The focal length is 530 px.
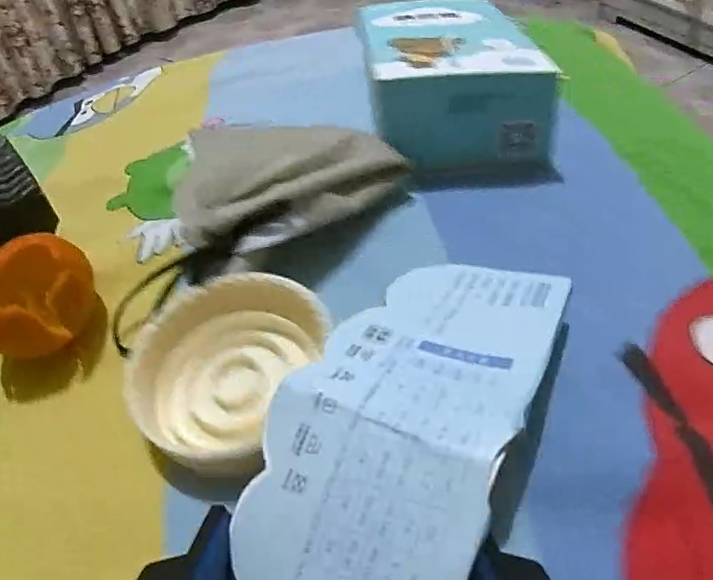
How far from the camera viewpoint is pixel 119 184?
0.238m

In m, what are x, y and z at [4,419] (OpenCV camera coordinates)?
(-0.127, 0.041, 0.153)

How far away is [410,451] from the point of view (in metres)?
0.095

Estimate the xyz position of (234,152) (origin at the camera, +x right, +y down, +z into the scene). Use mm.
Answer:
(-47, -56, 200)

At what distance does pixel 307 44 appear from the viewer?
33.0 cm

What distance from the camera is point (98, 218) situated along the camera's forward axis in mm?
222

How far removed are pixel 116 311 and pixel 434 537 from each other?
0.472 ft

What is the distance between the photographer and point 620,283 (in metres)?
0.161

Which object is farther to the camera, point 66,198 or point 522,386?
point 66,198

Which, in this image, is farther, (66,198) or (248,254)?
(66,198)

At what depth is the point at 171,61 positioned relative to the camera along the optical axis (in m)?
1.786

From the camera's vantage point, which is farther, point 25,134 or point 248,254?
point 25,134

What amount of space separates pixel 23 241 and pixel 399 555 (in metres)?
0.159

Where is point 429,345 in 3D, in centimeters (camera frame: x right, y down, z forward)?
(1.7, 1.3, 12.0)

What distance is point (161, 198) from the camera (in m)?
0.224

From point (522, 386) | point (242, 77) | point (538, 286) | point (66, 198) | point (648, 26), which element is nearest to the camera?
point (522, 386)

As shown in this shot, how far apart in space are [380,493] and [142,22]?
2401mm

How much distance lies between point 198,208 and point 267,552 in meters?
0.119

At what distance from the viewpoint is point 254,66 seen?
0.313m

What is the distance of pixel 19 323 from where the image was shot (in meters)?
0.146

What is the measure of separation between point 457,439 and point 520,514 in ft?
0.130

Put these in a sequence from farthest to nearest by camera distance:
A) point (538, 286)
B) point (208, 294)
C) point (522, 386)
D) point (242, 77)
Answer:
point (242, 77) → point (208, 294) → point (538, 286) → point (522, 386)

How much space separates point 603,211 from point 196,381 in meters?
0.158
